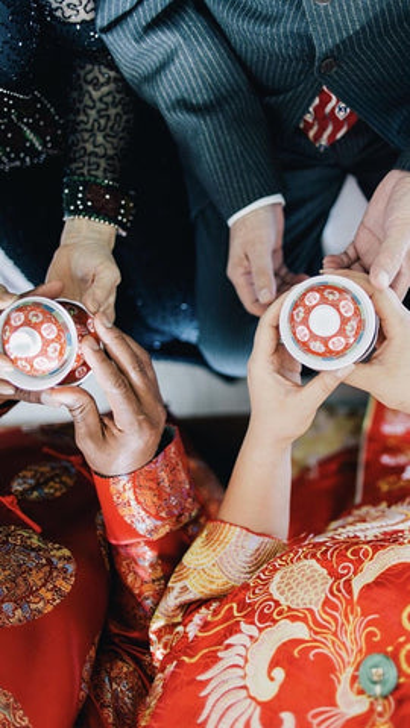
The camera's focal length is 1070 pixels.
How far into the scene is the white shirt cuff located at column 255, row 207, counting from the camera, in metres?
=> 1.346 metres
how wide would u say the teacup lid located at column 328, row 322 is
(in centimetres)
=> 10.1 centimetres
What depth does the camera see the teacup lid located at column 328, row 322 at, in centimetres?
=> 109.9 centimetres
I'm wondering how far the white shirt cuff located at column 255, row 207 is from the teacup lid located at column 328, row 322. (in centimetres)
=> 29.9 centimetres
